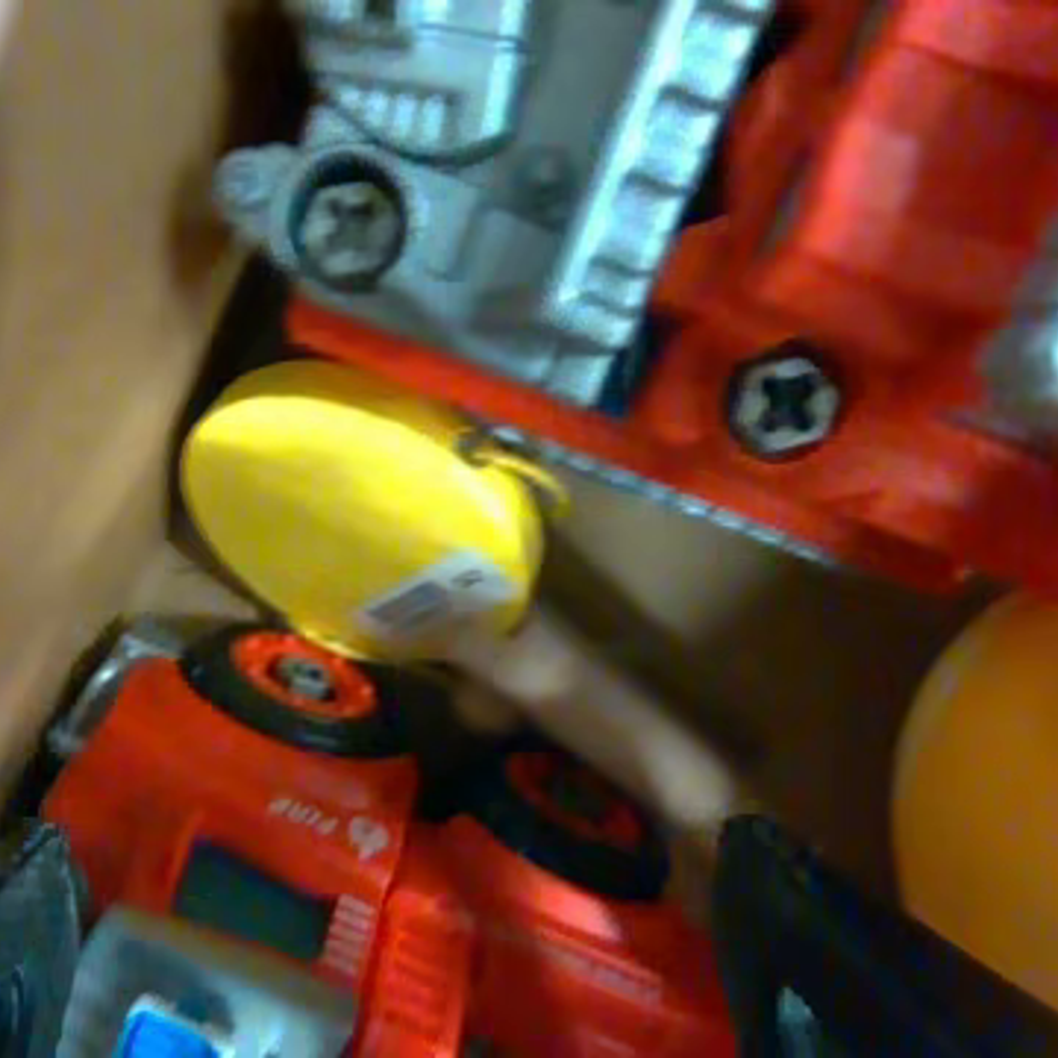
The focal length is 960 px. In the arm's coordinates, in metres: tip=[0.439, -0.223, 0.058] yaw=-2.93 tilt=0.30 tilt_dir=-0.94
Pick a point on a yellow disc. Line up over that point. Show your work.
Yellow disc: pixel (371, 524)
Where the gripper would land: (437, 697)
Offset right in the image ≈ -0.007 m
Offset up in the image ≈ 0.028 m
Image right, in the arm's axes = (cos(yaw), sin(yaw)) = (cos(-2.93), sin(-2.93)) = (-0.978, -0.210)
Image up, in the arm's axes = (-sin(yaw), cos(yaw)) = (0.210, -0.978)
Move = offset right × image right + offset up × image up = -0.007 × (-0.978, -0.210) + 0.028 × (0.210, -0.978) = (0.013, -0.026) m
New position = tip + move = (0.439, -0.223) + (0.013, -0.026) = (0.452, -0.249) m
Distance to move = √(0.013² + (-0.026)²) = 0.029 m
Already lined up (within 0.02 m)? 0.029 ≥ 0.02, so no
